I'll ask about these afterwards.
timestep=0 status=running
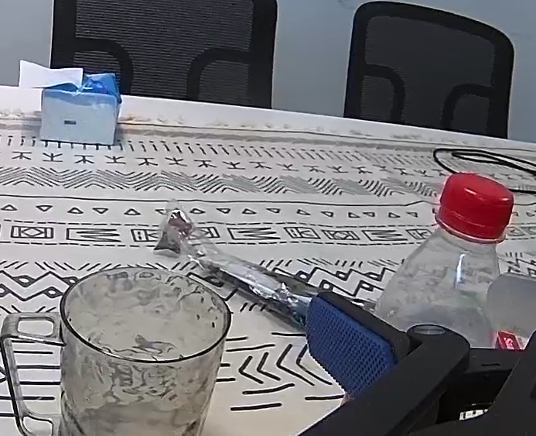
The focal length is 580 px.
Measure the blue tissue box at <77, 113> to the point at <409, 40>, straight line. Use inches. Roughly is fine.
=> 35 inches.
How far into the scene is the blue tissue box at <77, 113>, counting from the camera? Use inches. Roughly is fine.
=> 28 inches.
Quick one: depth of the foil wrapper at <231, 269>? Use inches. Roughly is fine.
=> 18 inches.
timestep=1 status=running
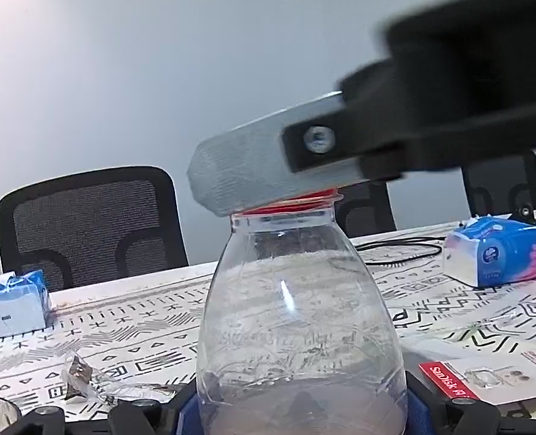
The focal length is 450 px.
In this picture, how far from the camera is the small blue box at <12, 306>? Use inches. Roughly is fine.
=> 23 inches.
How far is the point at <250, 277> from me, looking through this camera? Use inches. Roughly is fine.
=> 4 inches.
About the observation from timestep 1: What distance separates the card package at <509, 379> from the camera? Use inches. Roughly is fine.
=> 11 inches.
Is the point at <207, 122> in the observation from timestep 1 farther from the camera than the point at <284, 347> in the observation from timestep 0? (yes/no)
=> Yes.
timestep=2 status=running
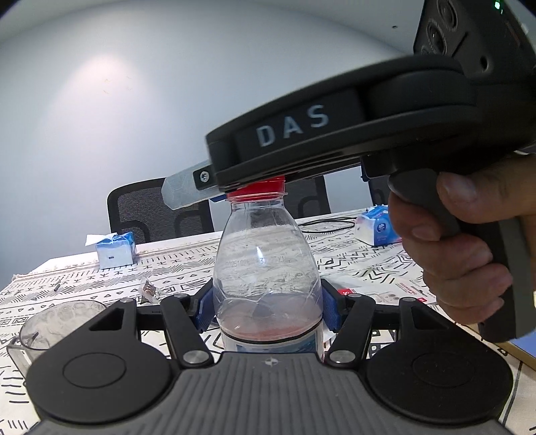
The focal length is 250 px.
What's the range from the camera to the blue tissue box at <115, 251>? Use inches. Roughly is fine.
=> 23 inches.
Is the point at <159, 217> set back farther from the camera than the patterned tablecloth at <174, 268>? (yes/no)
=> Yes.
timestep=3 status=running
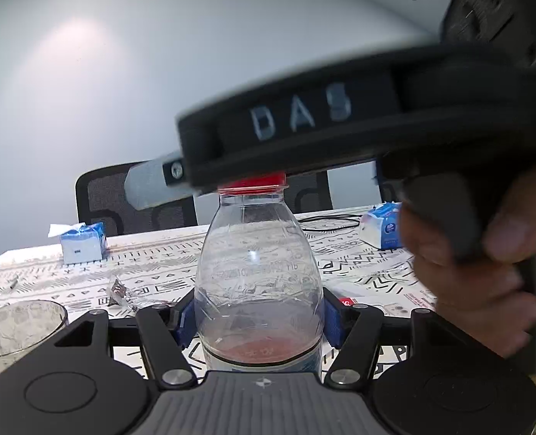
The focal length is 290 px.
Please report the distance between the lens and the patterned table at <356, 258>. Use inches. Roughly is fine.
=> 20 inches.
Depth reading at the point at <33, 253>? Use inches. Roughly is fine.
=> 21 inches.
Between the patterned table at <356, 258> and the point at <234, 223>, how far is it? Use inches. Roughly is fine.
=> 17 inches.
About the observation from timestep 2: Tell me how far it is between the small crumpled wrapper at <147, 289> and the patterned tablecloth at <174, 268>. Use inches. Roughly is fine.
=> 7 inches.
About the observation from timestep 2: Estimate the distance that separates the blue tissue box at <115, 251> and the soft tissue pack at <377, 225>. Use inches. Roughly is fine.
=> 26 inches.
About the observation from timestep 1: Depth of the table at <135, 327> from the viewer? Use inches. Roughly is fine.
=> 22 inches.
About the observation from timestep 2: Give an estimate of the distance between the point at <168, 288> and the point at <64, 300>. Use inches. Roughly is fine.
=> 9 inches.
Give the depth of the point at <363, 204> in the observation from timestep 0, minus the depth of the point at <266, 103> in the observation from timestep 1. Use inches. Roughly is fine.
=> -45 inches.
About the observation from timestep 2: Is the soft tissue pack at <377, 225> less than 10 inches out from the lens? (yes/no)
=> No.
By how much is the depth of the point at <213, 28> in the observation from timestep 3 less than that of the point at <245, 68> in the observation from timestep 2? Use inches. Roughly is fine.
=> 11 inches.
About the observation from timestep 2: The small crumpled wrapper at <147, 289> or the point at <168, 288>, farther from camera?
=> The point at <168, 288>.
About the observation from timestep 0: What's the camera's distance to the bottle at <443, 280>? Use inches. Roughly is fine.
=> 10 inches.
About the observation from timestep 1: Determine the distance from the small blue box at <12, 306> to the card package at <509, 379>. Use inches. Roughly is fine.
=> 25 inches.
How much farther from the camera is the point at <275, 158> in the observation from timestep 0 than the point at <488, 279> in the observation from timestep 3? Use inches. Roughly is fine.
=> 29 inches.
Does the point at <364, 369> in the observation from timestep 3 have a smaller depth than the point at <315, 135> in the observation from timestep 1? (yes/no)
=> Yes.
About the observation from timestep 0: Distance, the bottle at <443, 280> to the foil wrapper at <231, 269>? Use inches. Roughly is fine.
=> 10 inches.
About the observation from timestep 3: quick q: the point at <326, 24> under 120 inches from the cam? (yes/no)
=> Yes.
